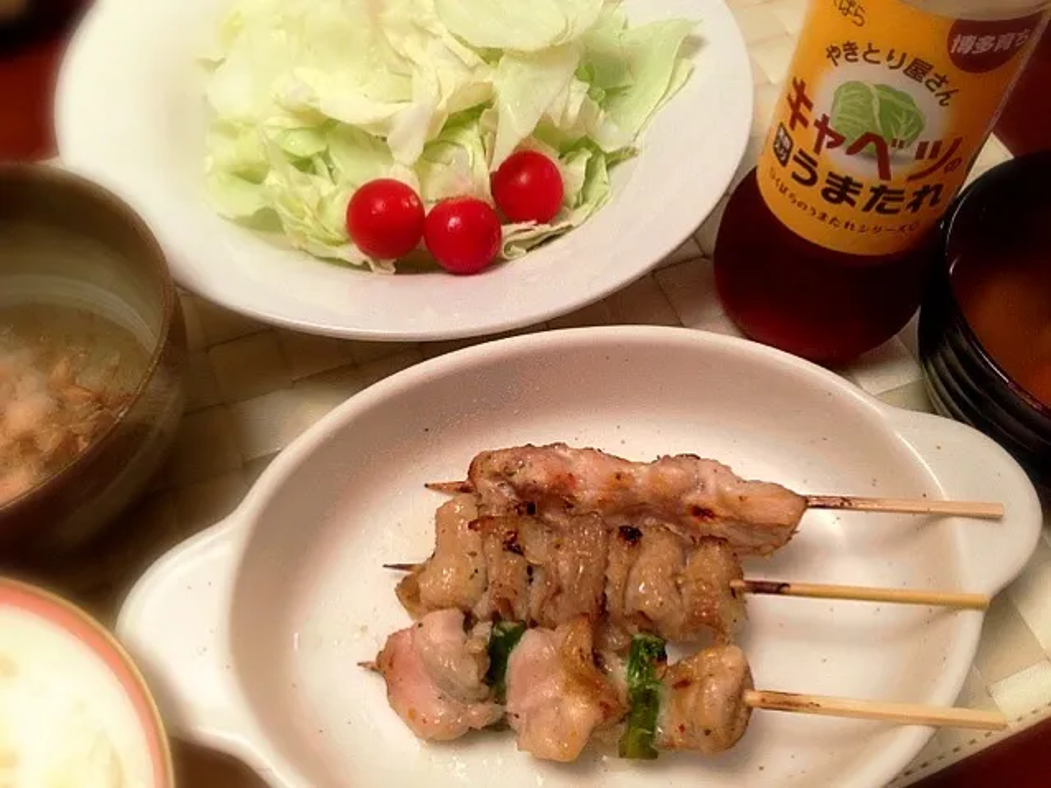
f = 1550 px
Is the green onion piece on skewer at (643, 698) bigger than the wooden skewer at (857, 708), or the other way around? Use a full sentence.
Physically, out of the wooden skewer at (857, 708) and the green onion piece on skewer at (643, 698), the larger is the wooden skewer.
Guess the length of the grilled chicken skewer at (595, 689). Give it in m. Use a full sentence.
The longest side of the grilled chicken skewer at (595, 689) is approximately 0.161 metres.
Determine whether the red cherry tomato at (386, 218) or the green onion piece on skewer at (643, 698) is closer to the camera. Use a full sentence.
For the red cherry tomato at (386, 218) versus the green onion piece on skewer at (643, 698), closer to the camera is the green onion piece on skewer.
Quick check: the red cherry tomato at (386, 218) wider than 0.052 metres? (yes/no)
no
